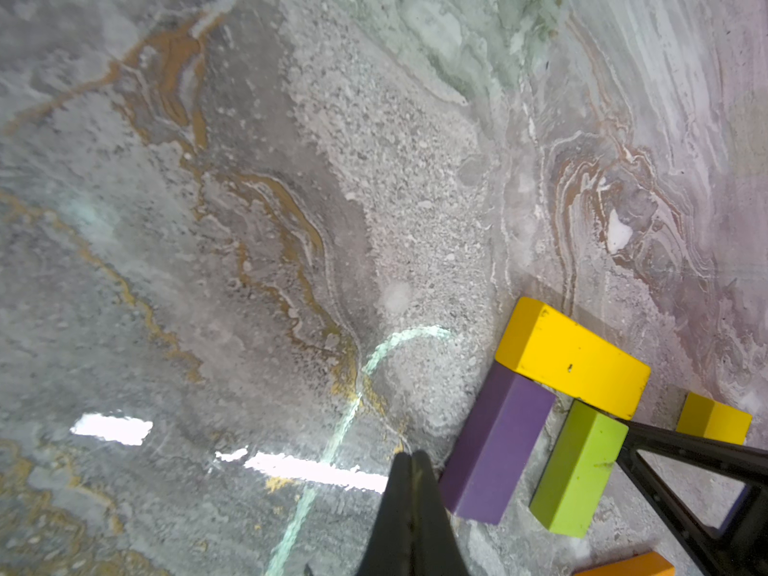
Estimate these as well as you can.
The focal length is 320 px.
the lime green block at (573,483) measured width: 3.3 cm.
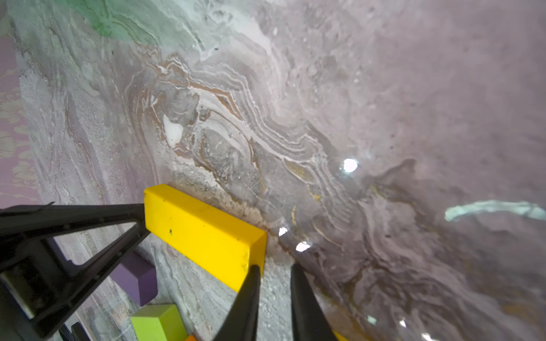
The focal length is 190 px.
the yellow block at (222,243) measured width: 3.1 cm.
